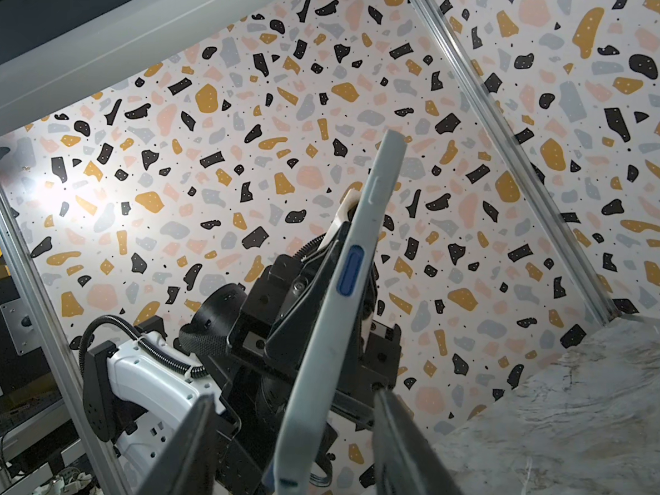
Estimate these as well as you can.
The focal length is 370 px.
How far is it from the fingertips to the blue button? [centimeters] Use a full sentence. The distance from the fingertips to the blue button is 4.8 centimeters.
